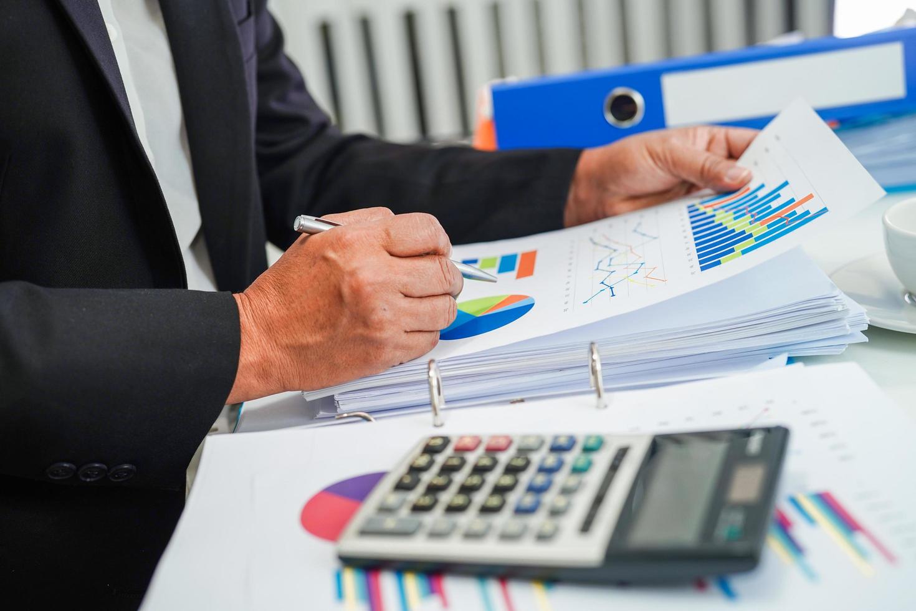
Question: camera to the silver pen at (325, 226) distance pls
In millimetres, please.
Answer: ~732mm

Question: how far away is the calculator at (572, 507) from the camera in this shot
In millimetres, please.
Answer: ~510mm

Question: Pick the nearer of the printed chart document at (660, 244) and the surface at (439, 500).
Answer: the surface at (439, 500)

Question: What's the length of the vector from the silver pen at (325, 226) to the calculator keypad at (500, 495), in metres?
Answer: ~0.256m

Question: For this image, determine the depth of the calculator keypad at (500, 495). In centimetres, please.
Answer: ~52.5cm

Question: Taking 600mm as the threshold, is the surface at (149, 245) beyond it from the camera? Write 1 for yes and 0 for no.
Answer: 1

